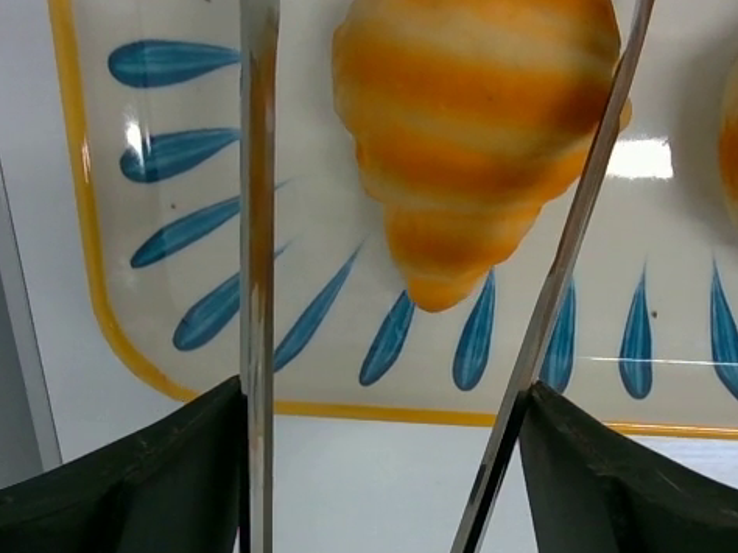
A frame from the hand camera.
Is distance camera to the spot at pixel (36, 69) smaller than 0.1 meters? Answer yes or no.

No.

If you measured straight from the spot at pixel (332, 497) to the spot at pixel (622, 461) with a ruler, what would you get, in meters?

Close to 0.175 meters.

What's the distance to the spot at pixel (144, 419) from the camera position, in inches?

Maybe 9.7 inches.

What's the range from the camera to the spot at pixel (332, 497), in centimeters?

Around 24.3 centimeters.

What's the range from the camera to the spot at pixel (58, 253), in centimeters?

The depth is 23.4 centimeters.

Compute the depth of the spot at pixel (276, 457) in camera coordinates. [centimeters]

Depth: 24.3 centimeters.

